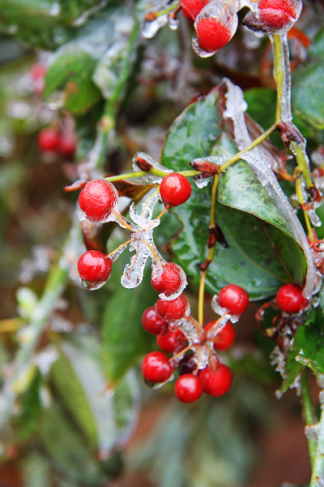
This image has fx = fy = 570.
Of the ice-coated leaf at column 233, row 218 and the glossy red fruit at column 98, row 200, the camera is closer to the glossy red fruit.
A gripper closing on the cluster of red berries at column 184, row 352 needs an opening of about 2 cm.
